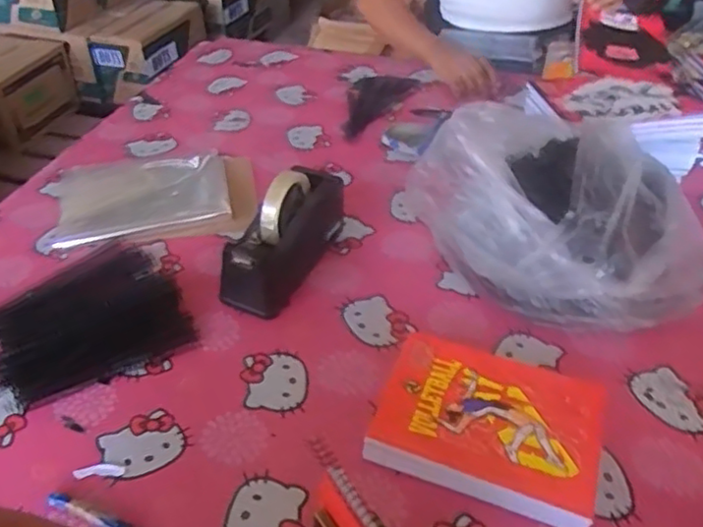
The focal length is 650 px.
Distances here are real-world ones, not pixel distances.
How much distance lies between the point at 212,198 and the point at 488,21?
80.8 cm

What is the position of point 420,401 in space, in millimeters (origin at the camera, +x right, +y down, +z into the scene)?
(66, 137, 664)

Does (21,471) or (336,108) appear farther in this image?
(336,108)

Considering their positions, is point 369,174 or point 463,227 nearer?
point 463,227

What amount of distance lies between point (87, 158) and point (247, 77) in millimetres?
422

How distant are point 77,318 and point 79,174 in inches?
14.44

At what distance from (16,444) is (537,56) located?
119.6 centimetres

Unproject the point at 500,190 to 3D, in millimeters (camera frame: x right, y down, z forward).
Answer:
(169, -85, 768)

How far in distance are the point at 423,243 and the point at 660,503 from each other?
0.428m

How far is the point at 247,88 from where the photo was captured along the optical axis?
4.266 ft

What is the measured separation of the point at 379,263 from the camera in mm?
897

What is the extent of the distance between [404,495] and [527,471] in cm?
11.3

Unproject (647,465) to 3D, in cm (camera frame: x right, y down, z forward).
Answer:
(28.2, 19.3, 66.9)

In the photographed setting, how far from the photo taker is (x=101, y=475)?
25.04 inches

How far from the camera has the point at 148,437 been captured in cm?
67.1

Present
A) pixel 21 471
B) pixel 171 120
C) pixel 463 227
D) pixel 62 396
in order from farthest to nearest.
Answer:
pixel 171 120 > pixel 463 227 > pixel 62 396 > pixel 21 471

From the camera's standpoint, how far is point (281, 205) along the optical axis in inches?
31.75

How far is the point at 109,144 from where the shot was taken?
3.602ft

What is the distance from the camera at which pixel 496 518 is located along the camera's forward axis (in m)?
0.608

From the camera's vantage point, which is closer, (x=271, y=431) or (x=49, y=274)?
(x=271, y=431)

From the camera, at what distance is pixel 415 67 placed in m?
1.379

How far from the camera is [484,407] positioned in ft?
2.165

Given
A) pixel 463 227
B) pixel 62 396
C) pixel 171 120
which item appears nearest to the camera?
pixel 62 396
